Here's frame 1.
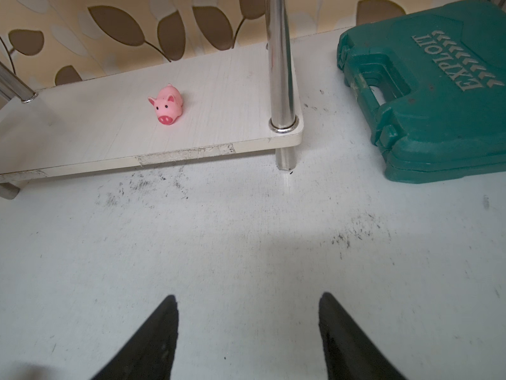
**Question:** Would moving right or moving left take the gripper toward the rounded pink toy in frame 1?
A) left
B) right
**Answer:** A

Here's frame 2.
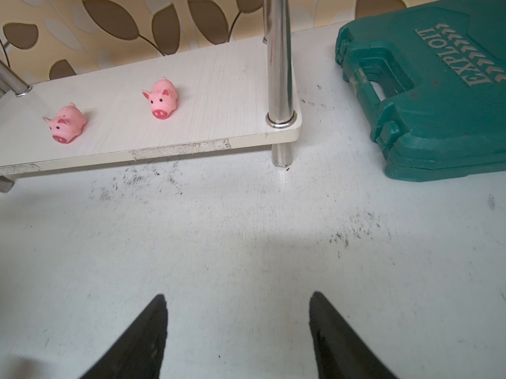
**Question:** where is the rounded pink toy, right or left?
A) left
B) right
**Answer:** A

